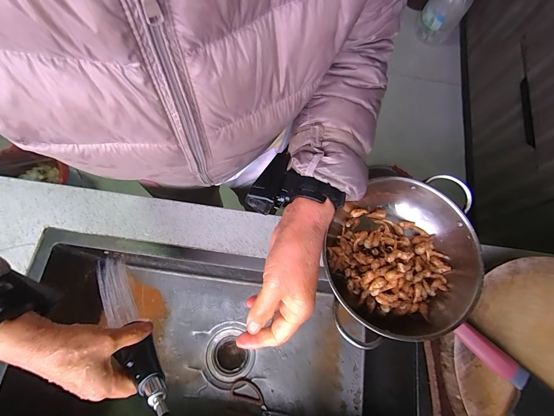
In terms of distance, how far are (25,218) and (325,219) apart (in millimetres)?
543

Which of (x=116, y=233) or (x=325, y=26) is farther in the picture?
(x=116, y=233)

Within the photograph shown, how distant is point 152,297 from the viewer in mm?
657

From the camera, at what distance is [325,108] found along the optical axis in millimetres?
284

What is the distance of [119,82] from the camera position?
15.3cm

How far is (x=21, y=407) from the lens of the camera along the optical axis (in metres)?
0.452

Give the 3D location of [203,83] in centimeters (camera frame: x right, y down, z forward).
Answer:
(-4.5, -7.6, 16.8)

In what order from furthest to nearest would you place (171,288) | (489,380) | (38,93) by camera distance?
(171,288) > (489,380) > (38,93)

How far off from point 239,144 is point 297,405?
2.057 feet

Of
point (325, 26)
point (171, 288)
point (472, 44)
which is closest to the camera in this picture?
point (325, 26)

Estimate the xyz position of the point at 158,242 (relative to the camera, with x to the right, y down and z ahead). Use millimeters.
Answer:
(-208, 61, 487)

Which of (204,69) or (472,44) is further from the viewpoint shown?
(472,44)

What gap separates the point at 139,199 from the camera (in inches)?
19.99

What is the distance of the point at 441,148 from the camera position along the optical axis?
1634 mm

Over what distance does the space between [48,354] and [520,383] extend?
601 millimetres

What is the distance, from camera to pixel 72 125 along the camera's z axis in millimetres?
164

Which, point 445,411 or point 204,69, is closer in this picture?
point 204,69

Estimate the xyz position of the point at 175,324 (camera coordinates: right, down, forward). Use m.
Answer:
(-0.238, 0.271, 0.647)

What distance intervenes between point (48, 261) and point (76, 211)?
3.70 inches

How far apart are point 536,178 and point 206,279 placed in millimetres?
1317

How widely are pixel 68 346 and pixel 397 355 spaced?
58.8 cm

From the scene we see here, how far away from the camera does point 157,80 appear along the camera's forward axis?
158 millimetres

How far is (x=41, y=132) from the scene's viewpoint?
6.54 inches
